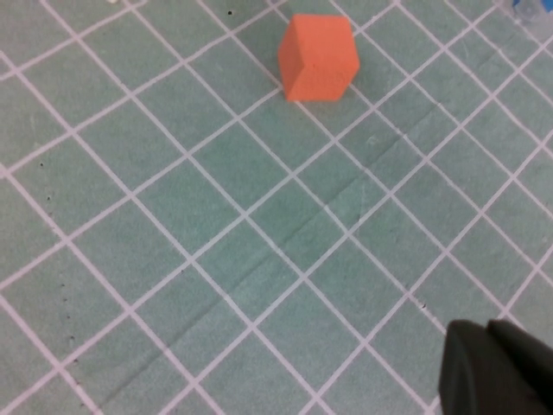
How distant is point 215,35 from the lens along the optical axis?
34.2cm

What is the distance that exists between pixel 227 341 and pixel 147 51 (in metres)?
0.183

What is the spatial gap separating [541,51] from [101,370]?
0.394 metres

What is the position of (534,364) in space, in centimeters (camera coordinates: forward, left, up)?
(9.2, -4.6, -2.6)

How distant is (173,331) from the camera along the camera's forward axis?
0.269 meters

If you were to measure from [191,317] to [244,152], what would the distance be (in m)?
0.105

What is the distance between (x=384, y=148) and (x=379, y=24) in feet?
0.334

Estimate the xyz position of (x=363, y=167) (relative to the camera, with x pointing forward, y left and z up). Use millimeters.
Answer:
(334, -60, 30)

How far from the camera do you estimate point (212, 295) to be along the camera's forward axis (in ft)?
0.922

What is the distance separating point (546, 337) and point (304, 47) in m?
0.230

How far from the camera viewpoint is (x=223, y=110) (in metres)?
0.324

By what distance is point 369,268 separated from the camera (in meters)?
0.310

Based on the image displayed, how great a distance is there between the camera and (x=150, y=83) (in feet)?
1.041

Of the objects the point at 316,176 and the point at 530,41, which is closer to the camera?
the point at 316,176

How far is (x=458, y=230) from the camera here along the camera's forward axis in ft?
1.100

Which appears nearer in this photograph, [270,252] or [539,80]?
[270,252]

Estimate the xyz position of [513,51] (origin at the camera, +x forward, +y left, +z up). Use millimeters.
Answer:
(407, -188, 126)

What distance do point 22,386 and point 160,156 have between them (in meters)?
0.138

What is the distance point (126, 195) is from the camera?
0.947 feet

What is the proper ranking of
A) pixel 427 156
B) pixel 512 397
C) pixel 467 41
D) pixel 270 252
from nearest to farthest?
pixel 512 397
pixel 270 252
pixel 427 156
pixel 467 41

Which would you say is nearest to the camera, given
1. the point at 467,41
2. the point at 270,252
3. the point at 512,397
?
the point at 512,397

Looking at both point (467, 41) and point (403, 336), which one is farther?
point (467, 41)

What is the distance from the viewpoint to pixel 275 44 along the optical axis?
35.2 centimetres
